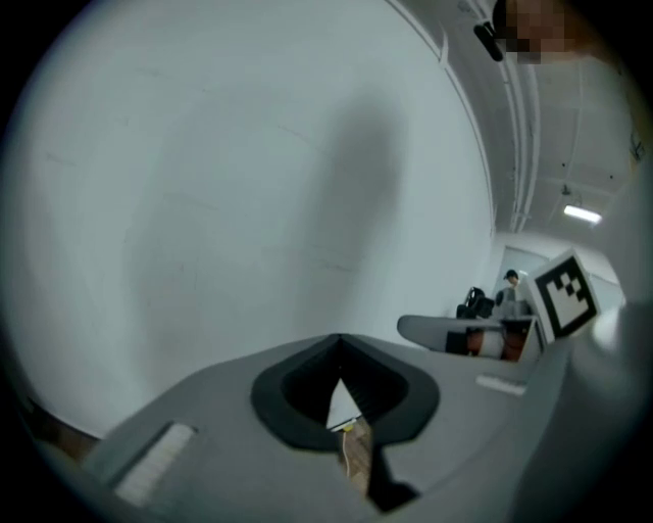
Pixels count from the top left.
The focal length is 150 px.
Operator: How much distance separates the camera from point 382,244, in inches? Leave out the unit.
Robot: 15.1
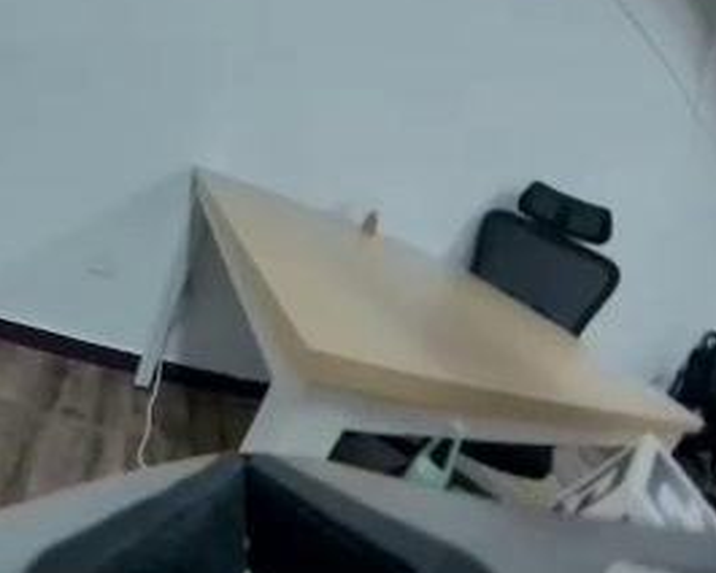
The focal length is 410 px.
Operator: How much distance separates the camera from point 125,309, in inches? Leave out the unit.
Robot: 42.7
